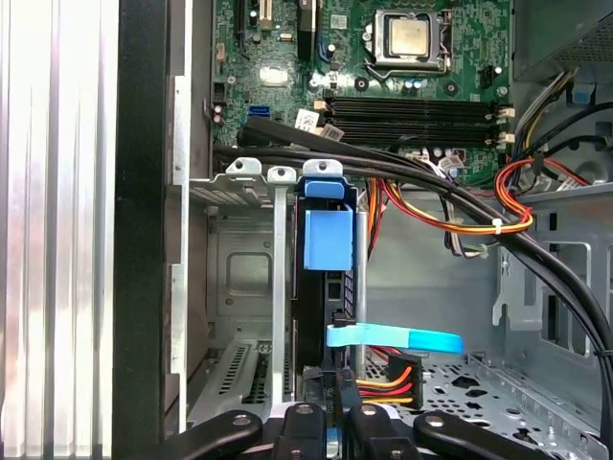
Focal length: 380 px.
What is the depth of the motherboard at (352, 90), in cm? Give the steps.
Actual size ≈ 24.5 cm
Edges: (213, 89), (508, 92)
Size in pixels = sqrt((508 - 213)^2 + (92 - 89)^2) = 295 px
Distance from the camera = focal length * actual size / size in pixels = 380 * 24.5 / 295 = 31.6 cm
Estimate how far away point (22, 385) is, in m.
0.314
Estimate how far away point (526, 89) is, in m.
0.326
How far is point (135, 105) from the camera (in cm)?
14.6
